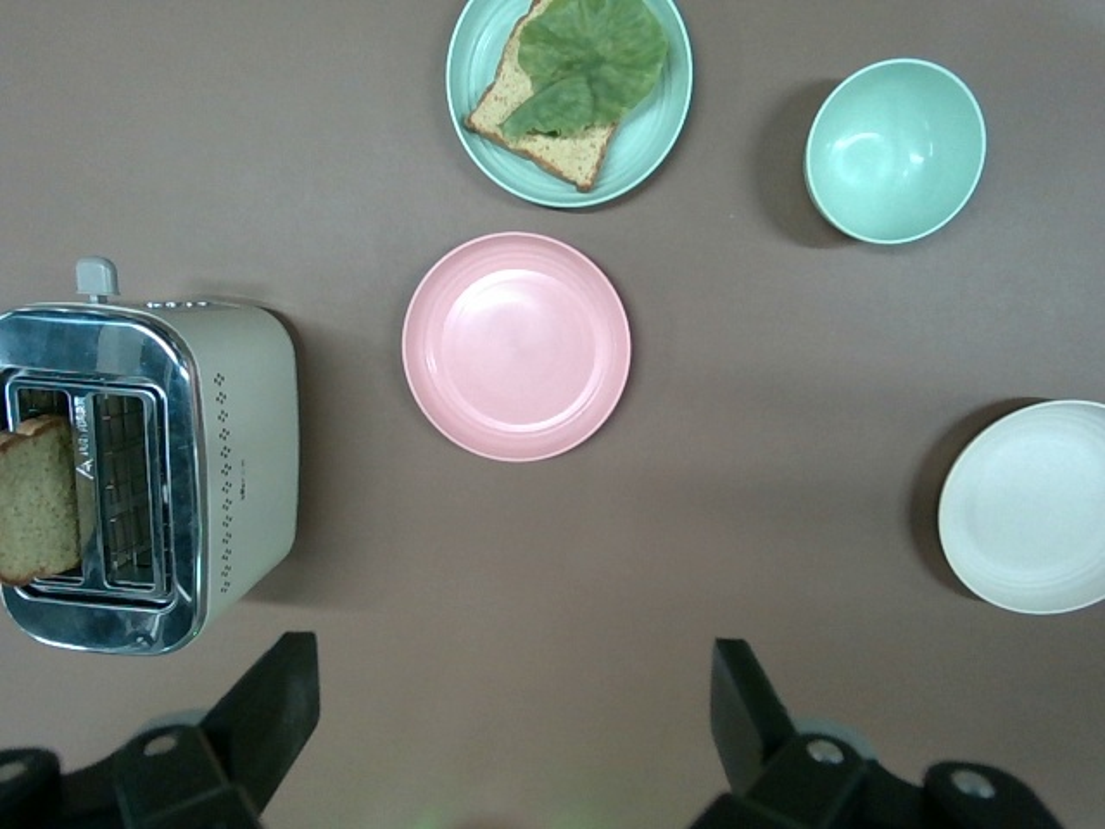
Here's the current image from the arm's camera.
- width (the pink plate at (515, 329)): 19.9cm
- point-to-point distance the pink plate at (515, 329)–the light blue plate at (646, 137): 19.4cm
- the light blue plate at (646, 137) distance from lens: 55.2cm
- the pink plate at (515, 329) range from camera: 59.6cm
